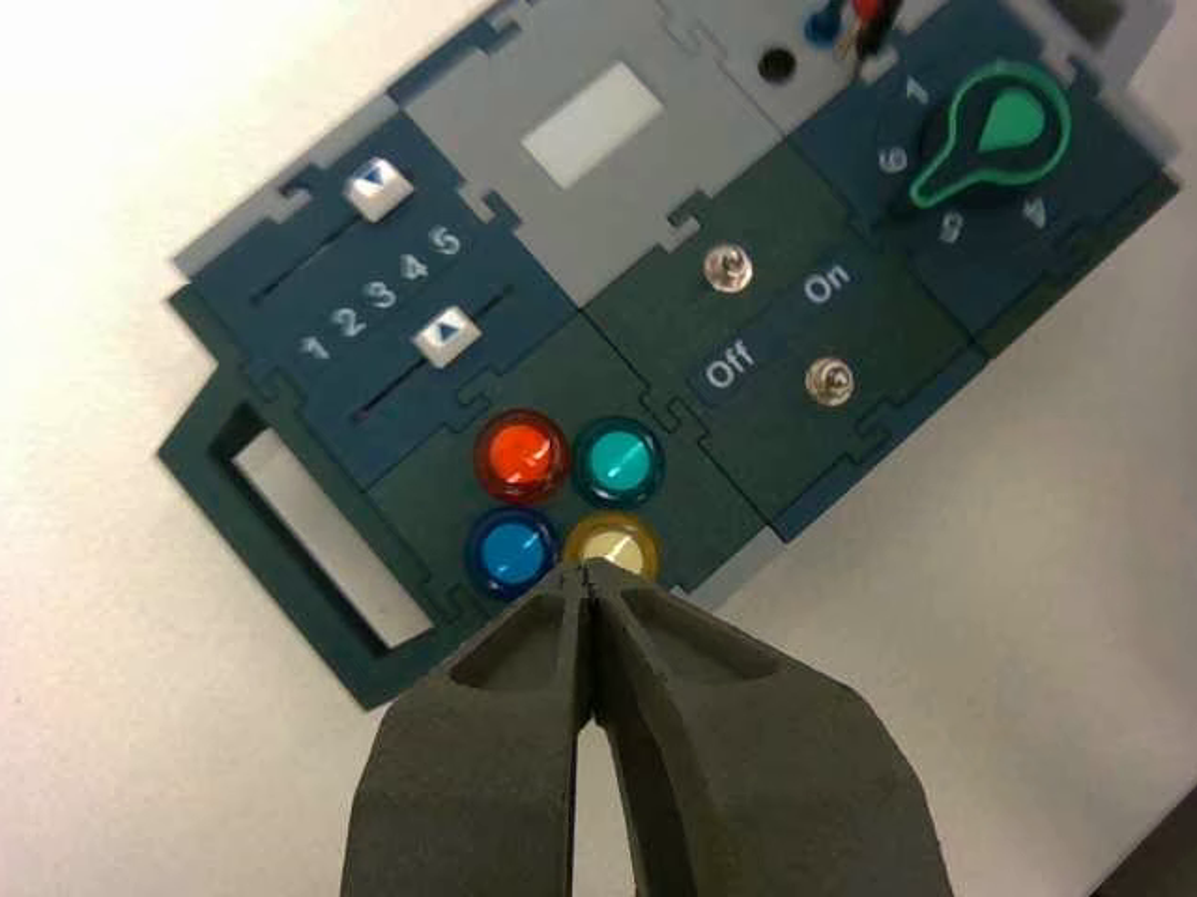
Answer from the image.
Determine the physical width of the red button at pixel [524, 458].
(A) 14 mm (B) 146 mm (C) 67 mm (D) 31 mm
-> (D)
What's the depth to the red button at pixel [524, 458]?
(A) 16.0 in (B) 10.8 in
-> (B)
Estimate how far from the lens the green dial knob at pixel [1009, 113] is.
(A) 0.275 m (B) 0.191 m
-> (A)
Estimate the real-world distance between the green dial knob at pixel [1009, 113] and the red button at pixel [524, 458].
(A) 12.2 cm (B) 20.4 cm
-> (B)
